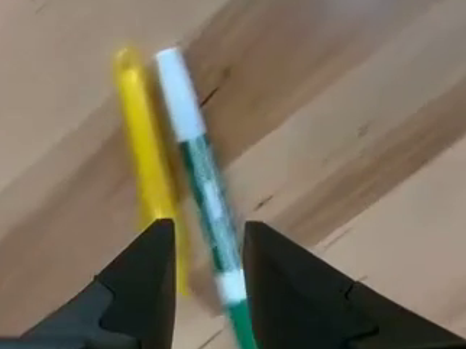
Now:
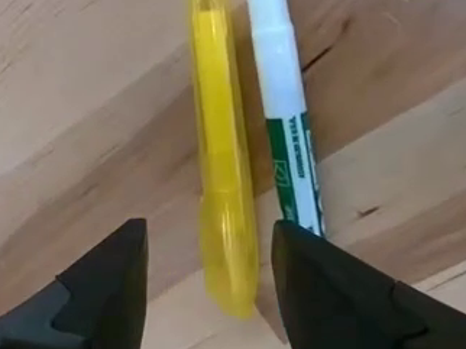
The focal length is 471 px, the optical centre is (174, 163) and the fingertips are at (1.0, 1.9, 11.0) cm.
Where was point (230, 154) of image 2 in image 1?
[158, 175]
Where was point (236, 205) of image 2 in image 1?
[167, 212]
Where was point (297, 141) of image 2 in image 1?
[201, 157]
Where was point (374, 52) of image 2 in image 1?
[248, 89]
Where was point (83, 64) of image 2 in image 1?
[37, 115]
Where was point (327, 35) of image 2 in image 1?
[214, 80]
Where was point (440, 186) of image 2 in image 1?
[308, 177]
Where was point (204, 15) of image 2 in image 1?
[126, 74]
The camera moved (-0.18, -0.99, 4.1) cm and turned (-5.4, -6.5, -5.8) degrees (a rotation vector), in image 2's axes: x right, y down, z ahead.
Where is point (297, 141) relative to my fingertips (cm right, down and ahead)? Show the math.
Same point in image 1: (201, 157)
Lens distortion: small
Without the rotation = (201, 157) rotated by (5.4, 6.5, 5.8) degrees = (258, 118)
Parallax in x = 258 − 297 = -39 px
Pixels from centre = 258 − 174 = 84 px
Depth = (focal length × move right − pixels from centre × move ahead) ÷ parallax = (471 × (-0.18) − 84 × 4.1) ÷ (-39) = (-84.78 − 344.4) ÷ (-39) = -429.18 ÷ (-39) = 11.0 cm
Right of the camera = (x − centre x) × depth ÷ focal length = (297 − 174) × 11.0 ÷ 471 = 2.9 cm
Down from the camera = (y − centre y) × depth ÷ focal length = (141 − 163) × 11.0 ÷ 471 = -0.5 cm
From the fingertips = (right, down, depth) − fingertips = (2.9, -0.5, 11.0) − (1.0, 1.9, 11.0) = (1.9, -2.4, 0.0) cm
Would the fingertips close on that exact spot? no
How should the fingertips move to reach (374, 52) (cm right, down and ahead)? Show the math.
Same point in image 1: (248, 89)
Lens distortion: small
Without the rotation = (248, 89) rotated by (5.4, 6.5, 5.8) degrees = (316, 51)
Parallax in x = 316 − 374 = -58 px
Pixels from centre = 316 − 174 = 142 px
Depth = (focal length × move right − pixels from centre × move ahead) ÷ parallax = (471 × (-0.18) − 142 × 4.1) ÷ (-58) = (-84.78 − 582.2) ÷ (-58) = -666.98 ÷ (-58) = 11.5 cm
Right of the camera = (x − centre x) × depth ÷ focal length = (374 − 174) × 11.5 ÷ 471 = 4.9 cm
Down from the camera = (y − centre y) × depth ÷ focal length = (52 − 163) × 11.5 ÷ 471 = -2.7 cm
From the fingertips = (right, down, depth) − fingertips = (4.9, -2.7, 11.5) − (1.0, 1.9, 11.0) = (3.9, -4.6, 0.5) cm
Would the fingertips close on that exact spot? no
